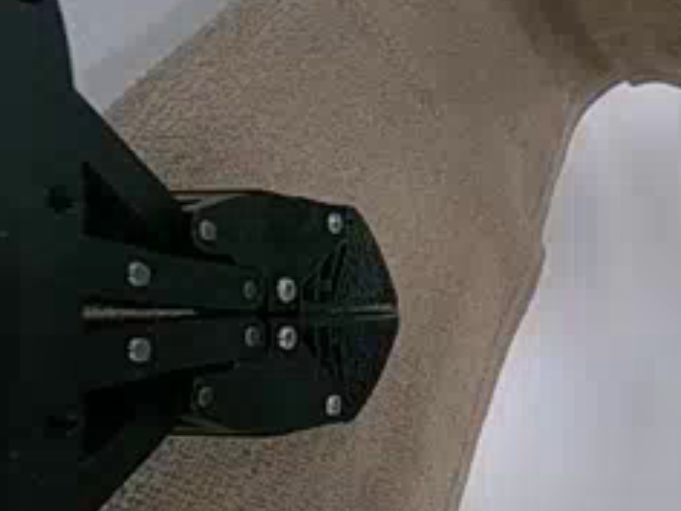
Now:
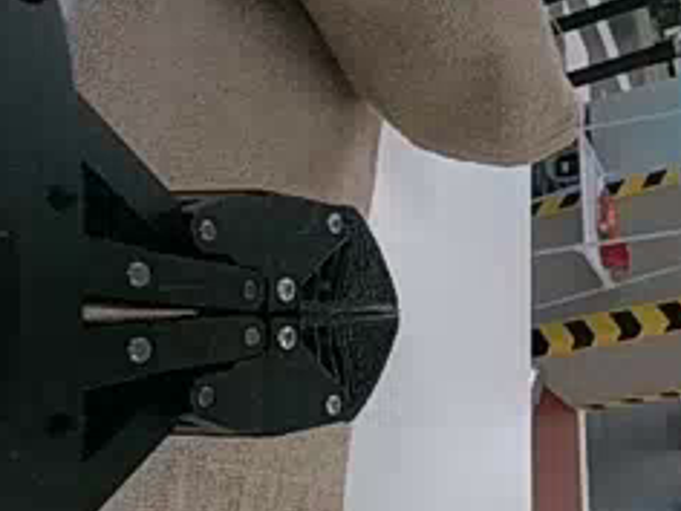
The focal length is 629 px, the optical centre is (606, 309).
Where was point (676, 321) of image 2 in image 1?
out of view
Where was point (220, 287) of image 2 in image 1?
on the gripper
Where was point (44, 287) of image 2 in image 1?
on the gripper
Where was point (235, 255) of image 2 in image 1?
on the gripper
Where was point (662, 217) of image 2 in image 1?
out of view
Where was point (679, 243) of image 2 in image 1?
out of view
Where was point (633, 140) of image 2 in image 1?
out of view
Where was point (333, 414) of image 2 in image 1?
on the gripper
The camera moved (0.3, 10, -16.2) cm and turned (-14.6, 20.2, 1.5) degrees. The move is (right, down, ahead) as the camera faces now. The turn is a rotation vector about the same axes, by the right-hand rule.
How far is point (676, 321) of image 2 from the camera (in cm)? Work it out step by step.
Match in image 1: out of view, so can't triangulate
Depth ≈ 237.3 cm
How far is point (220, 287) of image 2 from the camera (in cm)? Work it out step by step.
Match in image 1: it moves with the camera, so can't triangulate
Depth ≈ 13.6 cm
